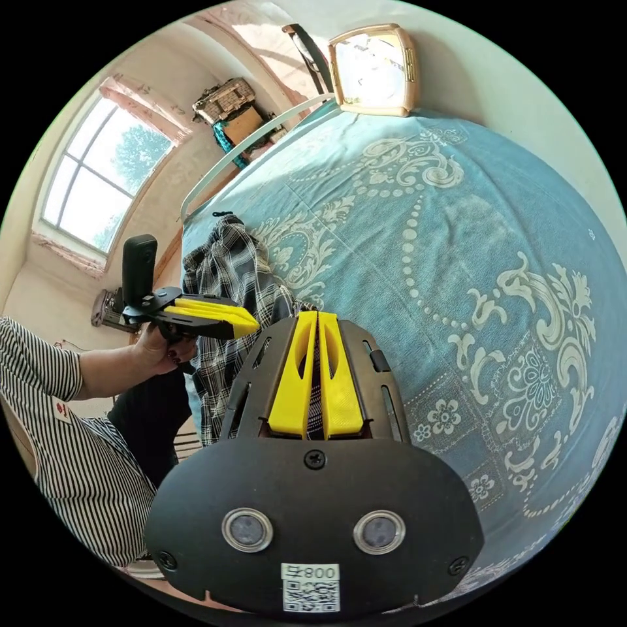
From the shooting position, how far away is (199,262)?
36.3cm

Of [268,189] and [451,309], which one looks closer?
[451,309]

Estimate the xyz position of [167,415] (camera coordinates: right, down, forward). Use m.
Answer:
(-0.341, 0.223, 0.320)

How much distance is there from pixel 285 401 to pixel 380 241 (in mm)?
231

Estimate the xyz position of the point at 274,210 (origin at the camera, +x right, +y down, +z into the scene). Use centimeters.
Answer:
(-8.1, -23.9, 35.4)

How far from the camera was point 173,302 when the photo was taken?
6.97 inches

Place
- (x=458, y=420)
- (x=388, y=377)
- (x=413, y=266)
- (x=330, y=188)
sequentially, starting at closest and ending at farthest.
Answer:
1. (x=388, y=377)
2. (x=458, y=420)
3. (x=413, y=266)
4. (x=330, y=188)

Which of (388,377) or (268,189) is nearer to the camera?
(388,377)

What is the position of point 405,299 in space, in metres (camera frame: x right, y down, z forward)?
(0.104, -0.024, 0.190)

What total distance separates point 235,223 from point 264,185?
0.611 ft

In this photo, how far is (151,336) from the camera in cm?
16.3

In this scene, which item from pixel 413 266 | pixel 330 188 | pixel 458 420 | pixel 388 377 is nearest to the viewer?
pixel 388 377

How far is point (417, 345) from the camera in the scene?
17.0 cm

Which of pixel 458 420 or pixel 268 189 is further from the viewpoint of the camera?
pixel 268 189

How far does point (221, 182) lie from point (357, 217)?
3046mm

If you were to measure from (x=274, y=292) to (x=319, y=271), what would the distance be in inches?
2.75

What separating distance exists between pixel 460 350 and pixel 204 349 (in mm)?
347

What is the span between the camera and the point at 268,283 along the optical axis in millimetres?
259

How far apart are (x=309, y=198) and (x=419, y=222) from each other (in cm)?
21.5

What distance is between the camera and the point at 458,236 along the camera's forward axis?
0.561 feet

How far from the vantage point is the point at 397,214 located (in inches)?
8.72

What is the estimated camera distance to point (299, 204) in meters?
0.323

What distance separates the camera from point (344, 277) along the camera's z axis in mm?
233
